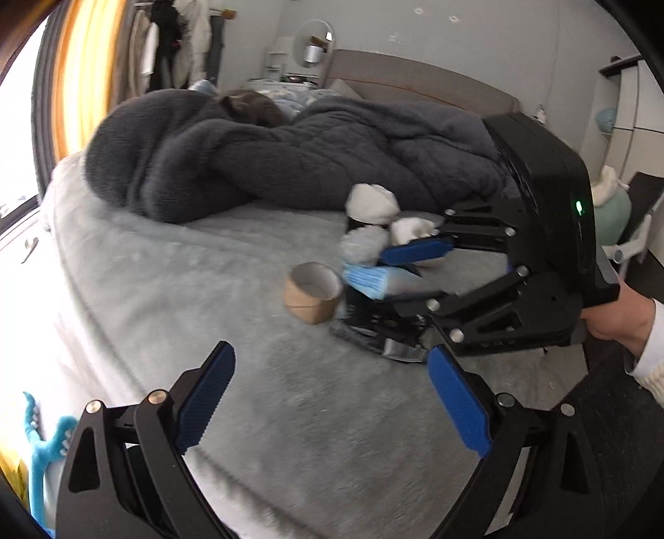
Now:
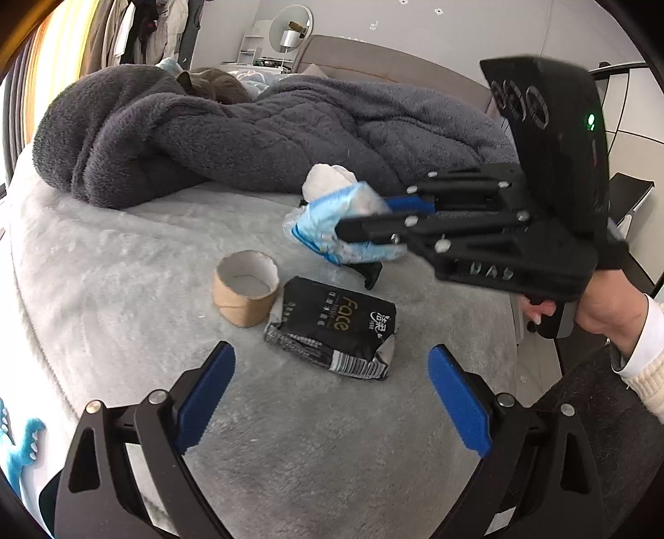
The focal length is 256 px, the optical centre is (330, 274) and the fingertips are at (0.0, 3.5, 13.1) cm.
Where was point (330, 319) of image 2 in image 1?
[381, 317]
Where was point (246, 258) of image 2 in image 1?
[310, 268]
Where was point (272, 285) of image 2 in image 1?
[333, 291]
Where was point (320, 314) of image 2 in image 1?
[372, 314]
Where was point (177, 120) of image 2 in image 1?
[233, 146]
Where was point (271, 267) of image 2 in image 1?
[332, 276]
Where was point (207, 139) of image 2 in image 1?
[261, 163]
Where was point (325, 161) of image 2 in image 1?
[365, 180]
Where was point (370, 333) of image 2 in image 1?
[413, 327]
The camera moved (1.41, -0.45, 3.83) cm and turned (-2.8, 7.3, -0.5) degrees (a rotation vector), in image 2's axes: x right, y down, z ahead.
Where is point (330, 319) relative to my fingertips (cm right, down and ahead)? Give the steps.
In image 1: (381, 317)
Lens distortion: too large to triangulate
Depth by eye ≈ 13.9 cm
Right of the camera = (x - centre x) · depth / focal length = (330 - 330) · 13.9 / 256 = 0.0 cm
Down from the camera = (y - centre y) · depth / focal length = (319 - 274) · 13.9 / 256 = 2.4 cm
Offset = (right, down, depth) - fingertips = (0.0, 2.4, 13.9) - (0.0, 3.5, 13.1) = (0.0, -1.1, 0.8) cm
Would closing now pinch that exact spot? maybe
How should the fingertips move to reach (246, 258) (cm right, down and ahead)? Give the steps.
In image 1: (310, 268)
Lens distortion: too large to triangulate
Depth by eye ≈ 17.0 cm
Right of the camera ≈ -5.8 cm
Down from the camera ≈ -1.2 cm
Offset = (right, down, depth) - fingertips = (-5.8, -1.2, 17.0) - (0.0, 3.5, 13.1) = (-5.8, -4.7, 3.9) cm
Would closing now pinch that exact spot? no
